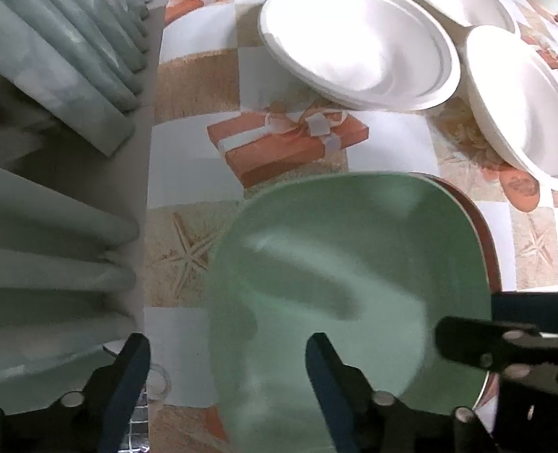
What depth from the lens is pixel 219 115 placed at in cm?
21.1

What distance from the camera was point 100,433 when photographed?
0.051 metres

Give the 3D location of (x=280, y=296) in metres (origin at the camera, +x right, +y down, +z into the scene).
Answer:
(0.001, 0.039, 0.167)

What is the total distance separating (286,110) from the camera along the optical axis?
21.2cm

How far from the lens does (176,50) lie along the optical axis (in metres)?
0.224

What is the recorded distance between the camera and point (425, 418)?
0.218 ft

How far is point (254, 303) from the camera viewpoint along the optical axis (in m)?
0.165

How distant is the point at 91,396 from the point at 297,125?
0.659 feet

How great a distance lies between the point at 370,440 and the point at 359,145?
18.7 centimetres

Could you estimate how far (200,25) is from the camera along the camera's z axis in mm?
230

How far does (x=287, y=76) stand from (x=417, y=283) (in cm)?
17.3

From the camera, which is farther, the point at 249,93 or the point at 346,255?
the point at 249,93

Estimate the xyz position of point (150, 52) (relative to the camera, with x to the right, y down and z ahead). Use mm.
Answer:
(-401, -608, 840)

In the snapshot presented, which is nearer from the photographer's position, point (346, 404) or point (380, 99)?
point (346, 404)

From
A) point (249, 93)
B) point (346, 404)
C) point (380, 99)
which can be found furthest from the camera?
point (249, 93)

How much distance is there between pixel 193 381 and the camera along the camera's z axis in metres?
0.177

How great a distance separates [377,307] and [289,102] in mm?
153

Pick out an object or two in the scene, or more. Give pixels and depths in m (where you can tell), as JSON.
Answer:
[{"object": "green squarish plate", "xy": [353, 281], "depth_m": 0.169}, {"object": "checked table", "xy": [195, 89], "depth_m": 0.216}, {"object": "pink plate", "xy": [487, 241]}]
